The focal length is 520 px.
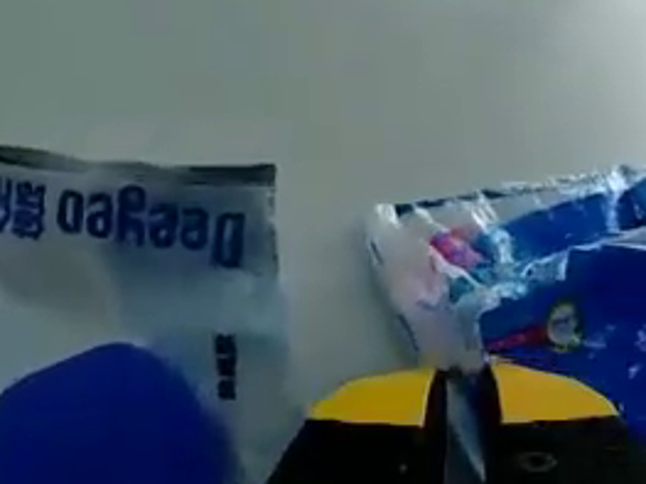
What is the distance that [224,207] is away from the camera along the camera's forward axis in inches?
5.69

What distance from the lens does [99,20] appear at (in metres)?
0.197

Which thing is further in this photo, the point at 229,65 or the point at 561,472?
the point at 229,65

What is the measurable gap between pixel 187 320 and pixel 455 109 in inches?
5.43

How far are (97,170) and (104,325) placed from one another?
0.043m

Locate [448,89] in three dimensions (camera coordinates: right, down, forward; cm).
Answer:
(5.3, -6.5, 21.1)

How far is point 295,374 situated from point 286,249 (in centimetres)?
4.0

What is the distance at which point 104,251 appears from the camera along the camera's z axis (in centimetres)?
14.1

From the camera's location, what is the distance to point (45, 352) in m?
0.130

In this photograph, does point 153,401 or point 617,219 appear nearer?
point 153,401

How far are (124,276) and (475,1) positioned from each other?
22.1cm

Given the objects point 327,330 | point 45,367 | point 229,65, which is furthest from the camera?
point 229,65

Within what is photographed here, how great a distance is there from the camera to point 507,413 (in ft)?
0.284

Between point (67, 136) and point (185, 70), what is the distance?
2.14 inches

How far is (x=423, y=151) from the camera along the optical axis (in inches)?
7.61

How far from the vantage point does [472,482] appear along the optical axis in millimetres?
138

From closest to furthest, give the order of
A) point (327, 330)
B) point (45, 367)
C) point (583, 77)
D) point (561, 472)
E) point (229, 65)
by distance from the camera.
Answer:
point (561, 472), point (45, 367), point (327, 330), point (229, 65), point (583, 77)

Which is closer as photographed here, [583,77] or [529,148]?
[529,148]

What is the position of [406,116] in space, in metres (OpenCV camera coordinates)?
(0.033, -0.050, 0.199)

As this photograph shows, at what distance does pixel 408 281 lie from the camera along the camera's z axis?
0.152 metres

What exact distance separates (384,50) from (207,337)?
0.479 ft

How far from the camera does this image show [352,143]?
190 millimetres

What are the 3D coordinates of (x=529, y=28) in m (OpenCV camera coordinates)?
(0.108, -0.113, 0.243)
